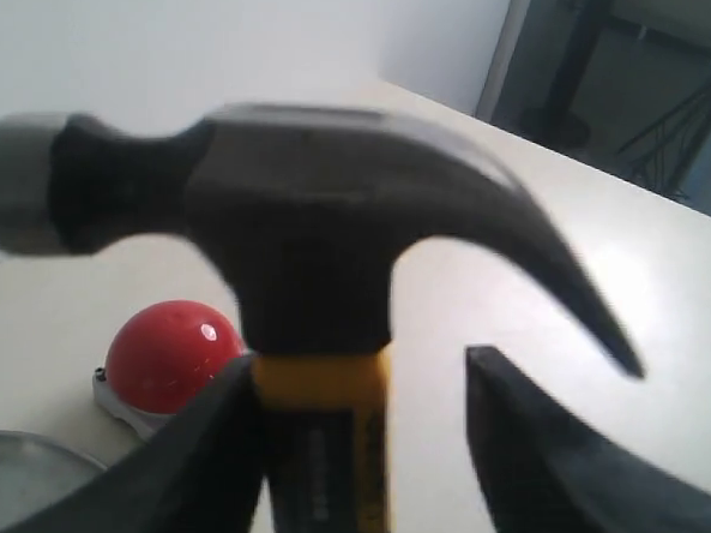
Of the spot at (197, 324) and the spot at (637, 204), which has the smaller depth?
The spot at (197, 324).
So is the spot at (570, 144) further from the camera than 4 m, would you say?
No.
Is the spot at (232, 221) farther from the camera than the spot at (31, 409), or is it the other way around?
The spot at (31, 409).
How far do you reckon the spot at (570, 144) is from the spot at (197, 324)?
2.093 m.
